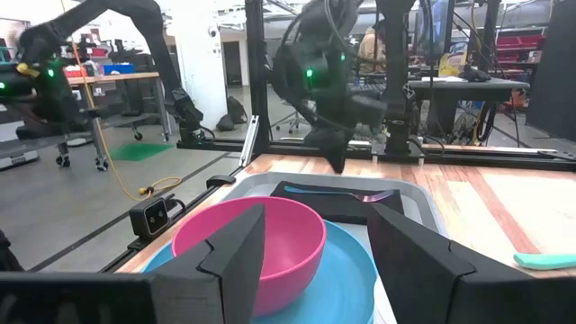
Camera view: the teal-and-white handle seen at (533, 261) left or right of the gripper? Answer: right
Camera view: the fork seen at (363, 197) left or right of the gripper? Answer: right
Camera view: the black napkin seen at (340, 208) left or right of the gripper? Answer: right
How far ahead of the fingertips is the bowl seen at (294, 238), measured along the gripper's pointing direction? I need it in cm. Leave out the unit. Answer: 20.0
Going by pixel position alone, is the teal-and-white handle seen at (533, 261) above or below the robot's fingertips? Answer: below
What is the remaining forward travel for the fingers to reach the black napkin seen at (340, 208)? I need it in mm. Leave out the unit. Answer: 343
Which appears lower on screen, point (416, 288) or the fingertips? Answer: point (416, 288)
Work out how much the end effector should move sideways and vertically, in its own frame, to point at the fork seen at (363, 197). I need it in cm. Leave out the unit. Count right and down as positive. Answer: [12.3, 18.6]
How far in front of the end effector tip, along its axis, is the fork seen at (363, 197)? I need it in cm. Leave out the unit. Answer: 37.6
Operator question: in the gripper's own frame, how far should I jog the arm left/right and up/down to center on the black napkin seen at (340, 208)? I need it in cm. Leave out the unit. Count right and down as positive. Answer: [7.7, 19.0]
